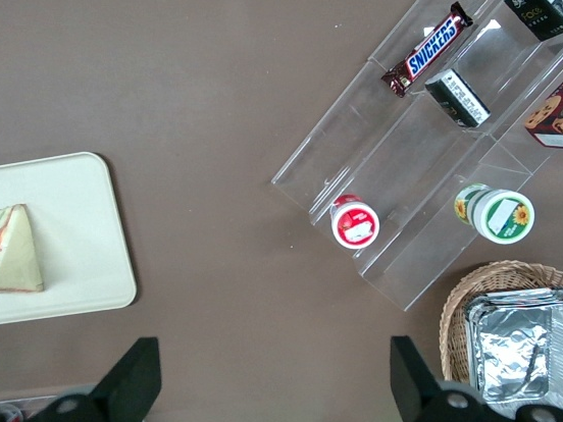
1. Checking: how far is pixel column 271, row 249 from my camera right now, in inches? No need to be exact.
25 inches
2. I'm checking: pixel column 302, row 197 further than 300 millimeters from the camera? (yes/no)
Yes
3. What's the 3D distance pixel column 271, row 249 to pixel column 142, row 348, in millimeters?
511 millimeters
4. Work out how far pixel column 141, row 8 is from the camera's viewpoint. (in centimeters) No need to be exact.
58 centimeters
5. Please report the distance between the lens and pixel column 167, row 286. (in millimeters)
669 millimeters
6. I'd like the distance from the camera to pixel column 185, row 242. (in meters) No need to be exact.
0.65 meters
